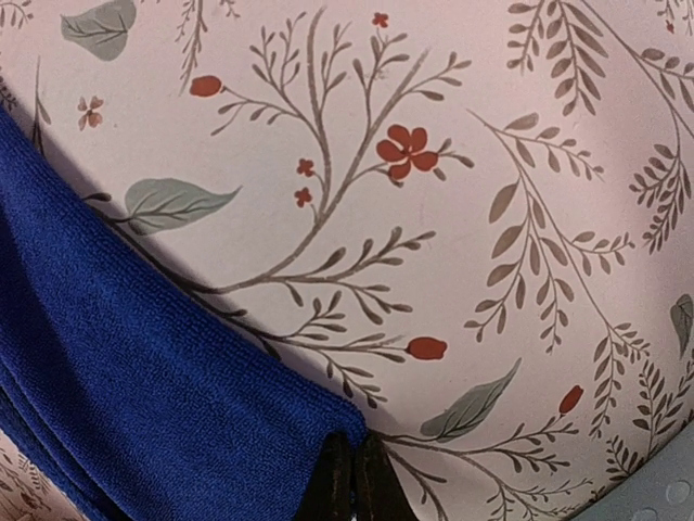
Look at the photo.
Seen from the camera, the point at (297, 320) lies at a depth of 89mm.
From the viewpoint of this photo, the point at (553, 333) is 87mm away.
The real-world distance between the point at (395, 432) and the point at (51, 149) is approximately 131mm.
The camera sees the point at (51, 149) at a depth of 83mm.
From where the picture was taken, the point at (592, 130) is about 76mm away.
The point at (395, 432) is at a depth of 94mm.
